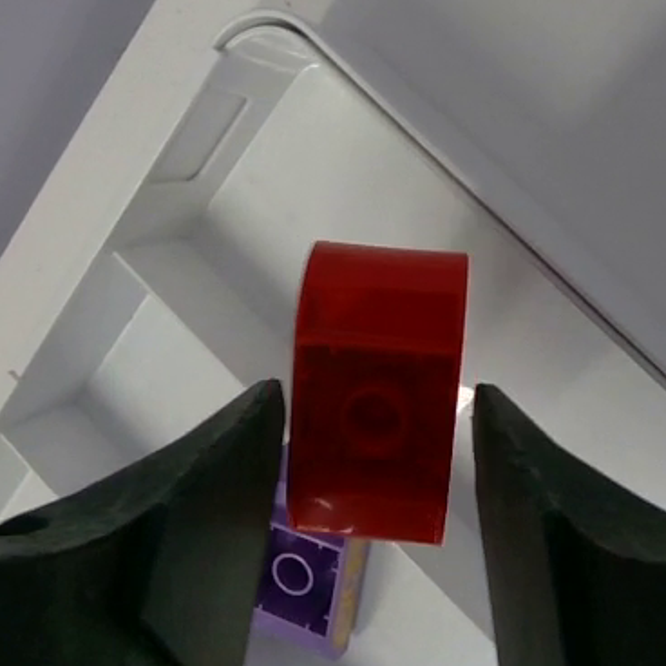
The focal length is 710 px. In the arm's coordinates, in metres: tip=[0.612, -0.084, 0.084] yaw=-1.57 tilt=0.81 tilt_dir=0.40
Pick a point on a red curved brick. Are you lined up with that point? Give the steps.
Red curved brick: pixel (380, 371)
Spot straight below the gripper: (376, 399)
Gap right in the image ≈ 0.008 m
Gap up in the image ≈ 0.010 m
Image right, in the arm's axes = (cos(yaw), sin(yaw)) = (cos(-1.57), sin(-1.57)) = (0.001, -1.000)
Image up, in the arm's axes = (-sin(yaw), cos(yaw)) = (1.000, 0.001)
Move = gap right × image right + gap up × image up = 0.008 × (0.001, -1.000) + 0.010 × (1.000, 0.001) = (0.010, -0.008) m
New position = tip + move = (0.612, -0.084) + (0.010, -0.008) = (0.622, -0.092) m
Distance to move = √(0.010² + (-0.008)²) = 0.013 m
Lined up (within 0.02 m)? 0.013 < 0.02, so yes
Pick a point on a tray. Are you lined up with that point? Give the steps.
Tray: pixel (171, 172)
Spot straight below the gripper: (376, 399)
Gap right in the image ≈ -0.073 m
Gap up in the image ≈ 0.049 m
Image right, in the arm's axes = (cos(yaw), sin(yaw)) = (cos(-1.57), sin(-1.57)) = (0.001, -1.000)
Image up, in the arm's axes = (-sin(yaw), cos(yaw)) = (1.000, 0.001)
Move = gap right × image right + gap up × image up = -0.073 × (0.001, -1.000) + 0.049 × (1.000, 0.001) = (0.049, 0.073) m
New position = tip + move = (0.612, -0.084) + (0.049, 0.073) = (0.661, -0.011) m
Distance to move = √(0.049² + 0.073²) = 0.088 m
Lined up (within 0.02 m)? 0.088 ≥ 0.02, so no
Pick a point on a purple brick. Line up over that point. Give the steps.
Purple brick: pixel (297, 578)
Spot straight below the gripper: (376, 399)
Gap right in the image ≈ -0.043 m
Gap up in the image ≈ -0.068 m
Image right, in the arm's axes = (cos(yaw), sin(yaw)) = (cos(-1.57), sin(-1.57)) = (0.001, -1.000)
Image up, in the arm's axes = (-sin(yaw), cos(yaw)) = (1.000, 0.001)
Move = gap right × image right + gap up × image up = -0.043 × (0.001, -1.000) + (-0.068) × (1.000, 0.001) = (-0.068, 0.043) m
New position = tip + move = (0.612, -0.084) + (-0.068, 0.043) = (0.544, -0.041) m
Distance to move = √((-0.068)² + 0.043²) = 0.080 m
Lined up before moving (within 0.02 m)? 0.080 ≥ 0.02, so no
